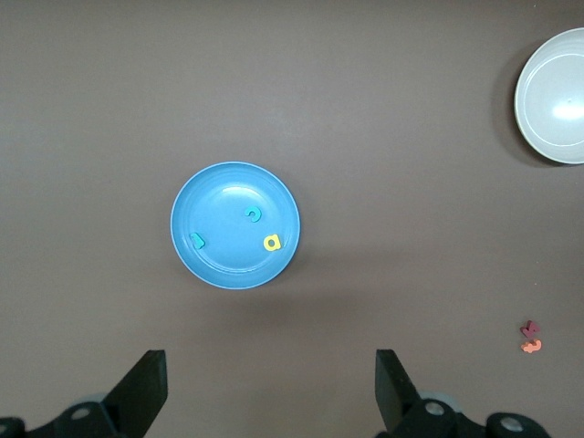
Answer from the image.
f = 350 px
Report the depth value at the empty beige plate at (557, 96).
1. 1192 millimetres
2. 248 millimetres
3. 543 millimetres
3.
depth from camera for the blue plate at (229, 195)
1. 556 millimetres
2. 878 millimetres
1.
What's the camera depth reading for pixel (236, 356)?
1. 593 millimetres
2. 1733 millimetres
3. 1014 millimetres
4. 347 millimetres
1.
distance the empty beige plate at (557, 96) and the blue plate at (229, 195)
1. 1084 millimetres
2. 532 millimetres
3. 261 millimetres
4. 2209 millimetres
2.
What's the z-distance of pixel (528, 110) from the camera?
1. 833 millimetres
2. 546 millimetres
2.
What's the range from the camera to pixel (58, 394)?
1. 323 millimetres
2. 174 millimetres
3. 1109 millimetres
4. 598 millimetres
4.
